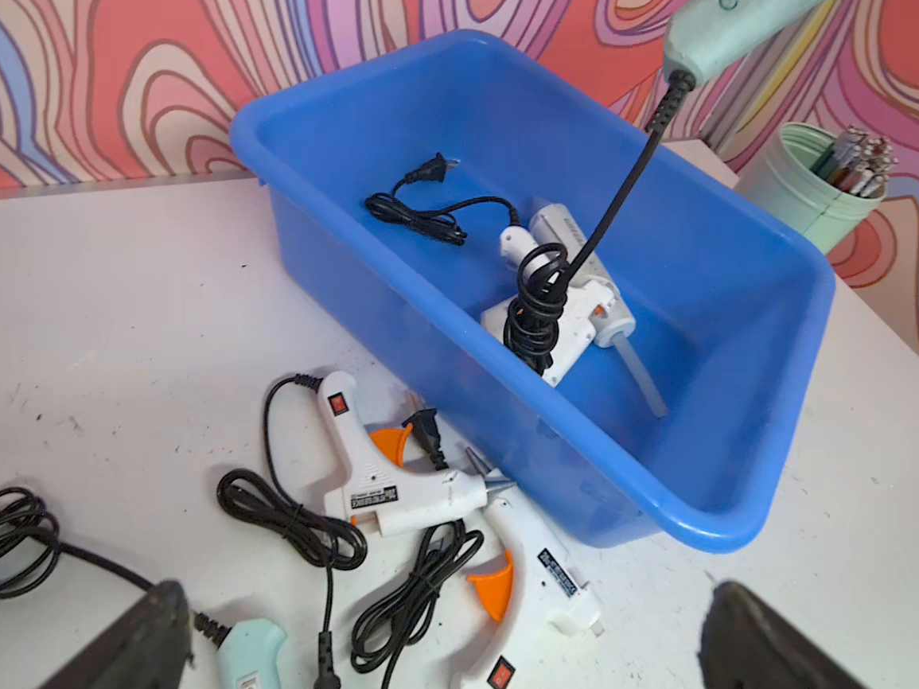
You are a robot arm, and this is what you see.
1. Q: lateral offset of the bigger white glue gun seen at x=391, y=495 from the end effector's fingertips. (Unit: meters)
left 0.033 m
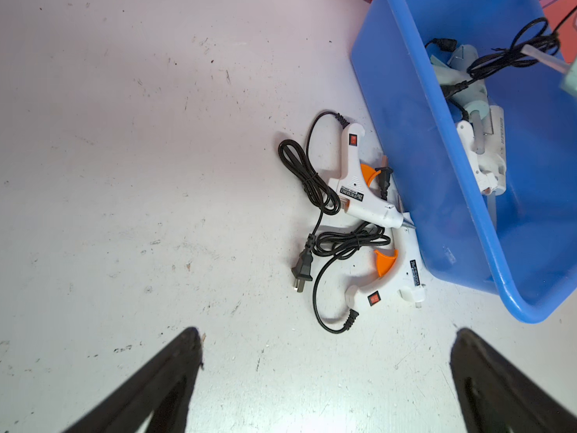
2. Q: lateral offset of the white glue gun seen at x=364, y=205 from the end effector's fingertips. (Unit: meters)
right 0.046 m
